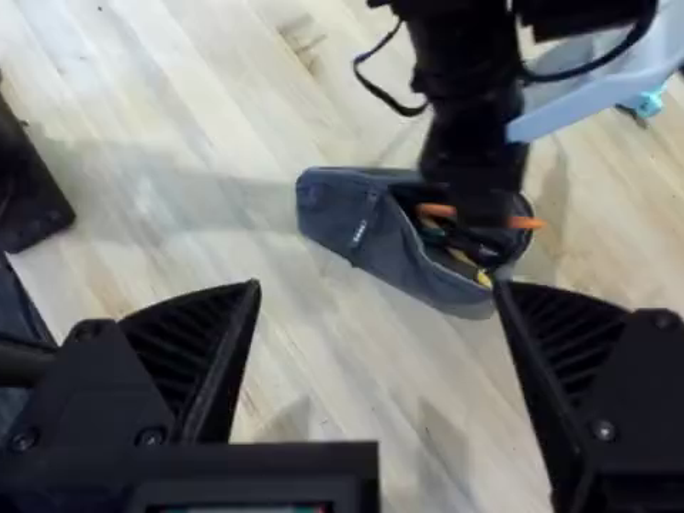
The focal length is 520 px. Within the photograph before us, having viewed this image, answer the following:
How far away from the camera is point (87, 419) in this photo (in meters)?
0.117

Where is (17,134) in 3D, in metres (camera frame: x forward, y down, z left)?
(0.536, -0.122, 0.322)

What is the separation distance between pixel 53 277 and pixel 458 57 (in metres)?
0.428

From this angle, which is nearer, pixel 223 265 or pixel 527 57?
pixel 223 265

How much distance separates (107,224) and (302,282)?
0.202m

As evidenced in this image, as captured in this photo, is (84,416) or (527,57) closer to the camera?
(84,416)

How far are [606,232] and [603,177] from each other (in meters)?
0.068

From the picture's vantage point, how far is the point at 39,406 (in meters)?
0.122

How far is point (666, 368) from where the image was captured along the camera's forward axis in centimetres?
11.9

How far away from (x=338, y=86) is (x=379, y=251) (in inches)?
8.48

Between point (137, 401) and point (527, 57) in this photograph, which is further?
point (527, 57)

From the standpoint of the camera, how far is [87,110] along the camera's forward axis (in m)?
0.564

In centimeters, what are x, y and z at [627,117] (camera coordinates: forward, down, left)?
(61.0, -16.9, -34.6)

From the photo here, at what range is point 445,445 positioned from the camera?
1.615ft

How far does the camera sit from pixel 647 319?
0.440 feet

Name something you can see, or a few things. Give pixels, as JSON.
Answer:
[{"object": "orange pen", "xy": [519, 223]}]

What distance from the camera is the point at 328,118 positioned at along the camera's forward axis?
1.905 feet

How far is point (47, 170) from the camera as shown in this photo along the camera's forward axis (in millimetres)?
539
